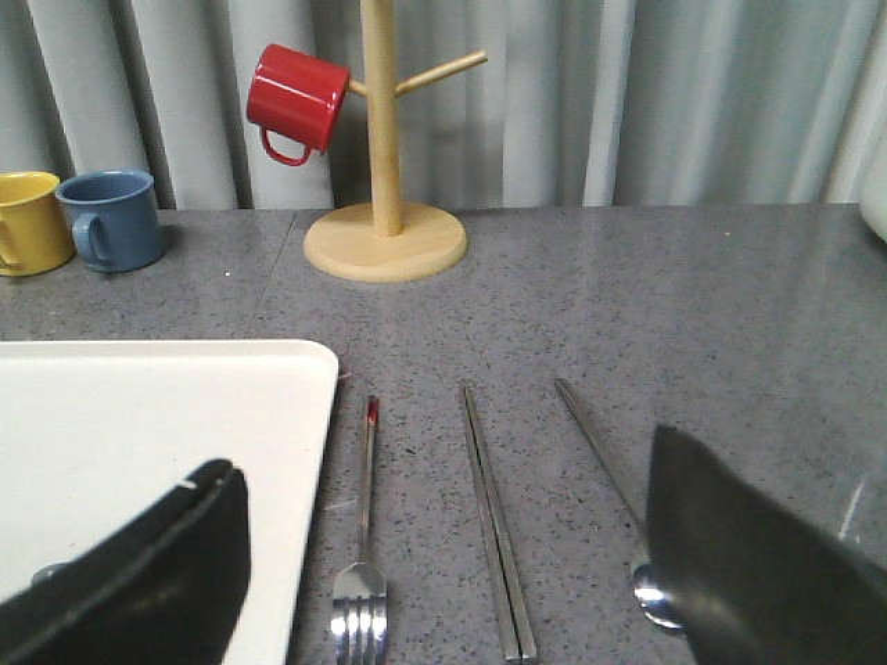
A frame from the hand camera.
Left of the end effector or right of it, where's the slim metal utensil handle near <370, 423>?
Left.
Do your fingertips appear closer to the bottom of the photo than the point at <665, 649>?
No.
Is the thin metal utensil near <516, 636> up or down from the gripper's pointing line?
In the gripper's own frame, pointing straight at the thin metal utensil near <516, 636> requires the gripper to move down.
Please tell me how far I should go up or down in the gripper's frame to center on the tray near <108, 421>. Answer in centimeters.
The TCP, moving up or down in gripper coordinates to center on the tray near <108, 421>, needs to go 13.6 cm down.
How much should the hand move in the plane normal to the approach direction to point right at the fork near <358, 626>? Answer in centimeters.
To line the gripper up with the fork near <358, 626> in its own frame, it should move 3.9 cm left and 16.2 cm down.
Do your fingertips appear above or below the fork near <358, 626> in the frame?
In the frame, the fingertips are above the fork near <358, 626>.
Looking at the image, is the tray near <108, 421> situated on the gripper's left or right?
Hmm, left.
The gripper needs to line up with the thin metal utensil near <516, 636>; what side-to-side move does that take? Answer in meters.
0.030 m right, approximately.
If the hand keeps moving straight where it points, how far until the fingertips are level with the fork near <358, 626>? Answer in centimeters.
13.6 cm along the approach axis.
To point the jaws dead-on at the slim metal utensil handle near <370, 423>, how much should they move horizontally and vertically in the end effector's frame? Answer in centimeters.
Move the gripper 4.7 cm left and 13.6 cm down.
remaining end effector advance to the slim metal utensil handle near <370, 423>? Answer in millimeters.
Approx. 268 mm.
